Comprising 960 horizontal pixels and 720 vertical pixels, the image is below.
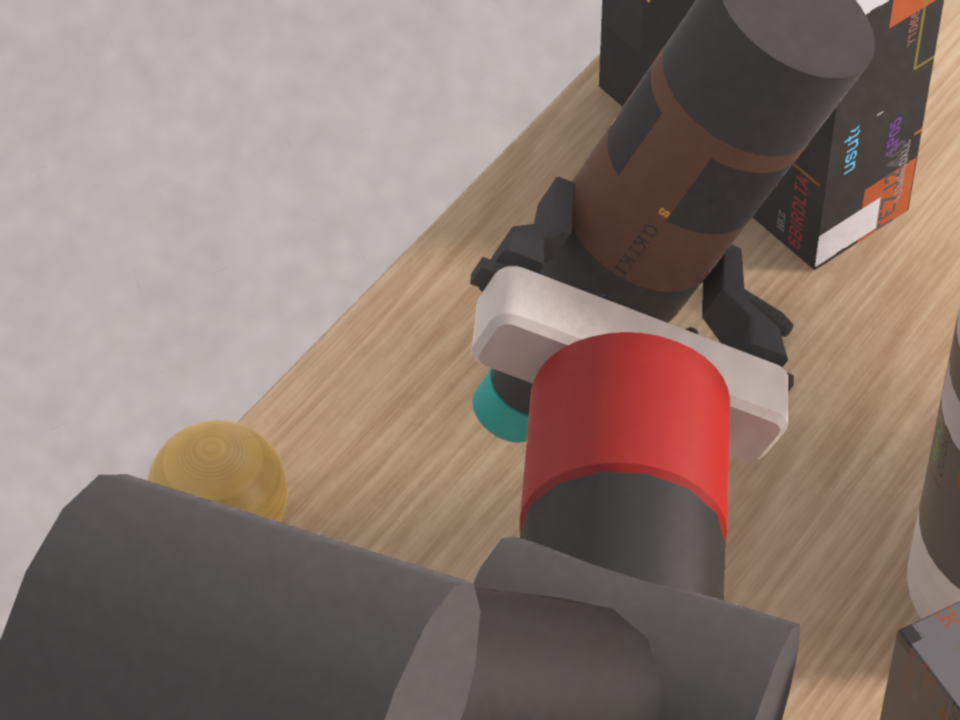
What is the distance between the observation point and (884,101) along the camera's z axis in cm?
113.8

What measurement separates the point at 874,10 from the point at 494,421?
0.743 feet

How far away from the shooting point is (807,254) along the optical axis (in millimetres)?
1191

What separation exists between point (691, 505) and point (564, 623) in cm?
10.9

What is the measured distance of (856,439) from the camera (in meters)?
1.135

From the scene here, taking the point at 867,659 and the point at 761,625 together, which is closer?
the point at 761,625

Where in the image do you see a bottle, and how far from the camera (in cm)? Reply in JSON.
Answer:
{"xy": [695, 158], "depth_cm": 92.1}

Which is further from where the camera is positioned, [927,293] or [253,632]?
[927,293]

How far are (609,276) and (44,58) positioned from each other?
1484 millimetres

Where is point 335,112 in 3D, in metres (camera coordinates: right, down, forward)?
(-0.124, -0.212, 2.324)

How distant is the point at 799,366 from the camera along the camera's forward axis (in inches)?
45.66

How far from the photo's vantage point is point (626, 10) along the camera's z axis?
1.211 meters

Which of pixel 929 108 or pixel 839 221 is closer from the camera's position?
pixel 839 221

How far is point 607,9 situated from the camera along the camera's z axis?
1.224m

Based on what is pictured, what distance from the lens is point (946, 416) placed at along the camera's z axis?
3.262ft

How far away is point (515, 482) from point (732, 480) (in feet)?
0.295

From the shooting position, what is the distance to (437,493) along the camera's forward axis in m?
1.118

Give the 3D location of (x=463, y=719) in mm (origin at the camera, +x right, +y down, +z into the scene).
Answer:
(-4, 93, 697)
